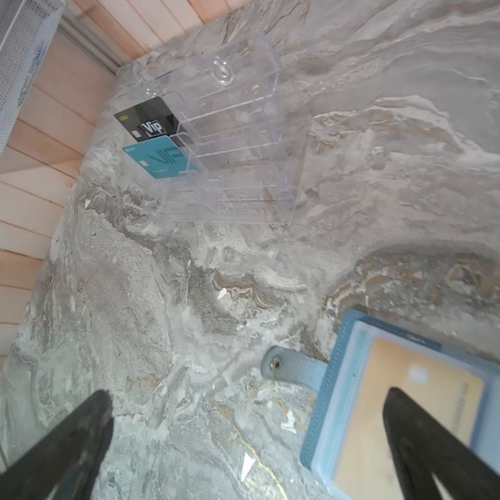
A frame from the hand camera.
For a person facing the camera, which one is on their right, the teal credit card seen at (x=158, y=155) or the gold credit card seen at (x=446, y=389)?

the teal credit card

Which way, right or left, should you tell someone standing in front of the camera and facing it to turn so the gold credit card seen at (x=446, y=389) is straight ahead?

left

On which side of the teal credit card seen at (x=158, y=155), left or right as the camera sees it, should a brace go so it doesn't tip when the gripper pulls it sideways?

right

